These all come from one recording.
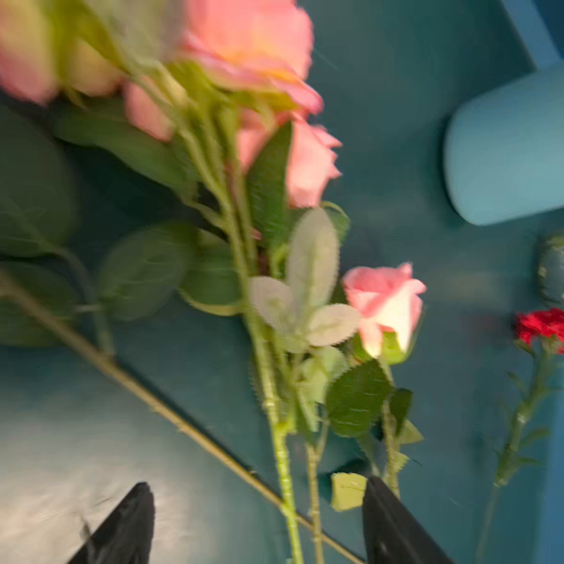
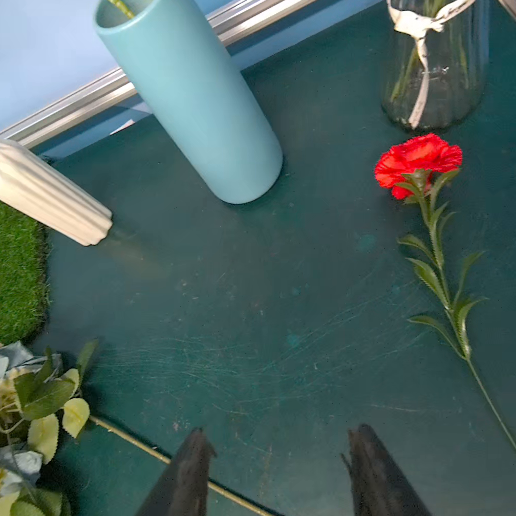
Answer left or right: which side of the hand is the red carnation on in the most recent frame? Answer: Right.
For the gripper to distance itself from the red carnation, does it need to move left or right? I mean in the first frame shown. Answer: Left.
